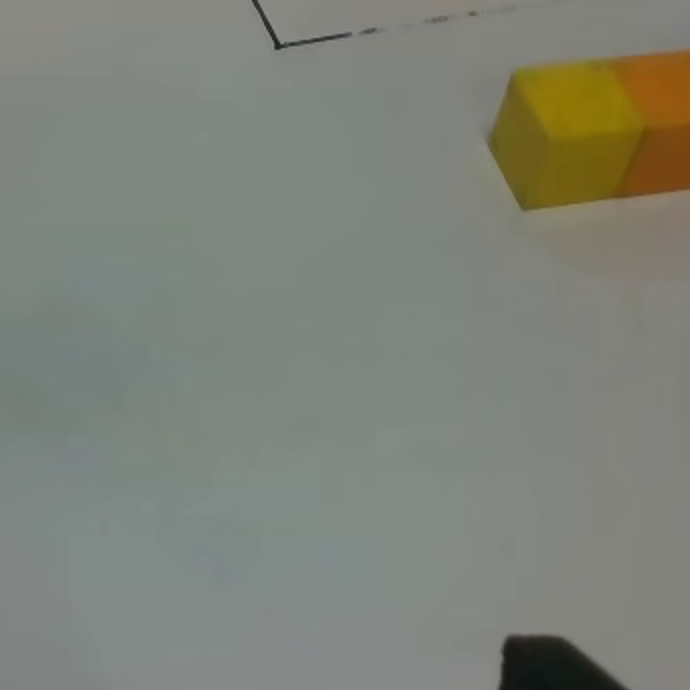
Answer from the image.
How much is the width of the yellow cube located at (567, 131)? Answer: roughly 6.1 cm
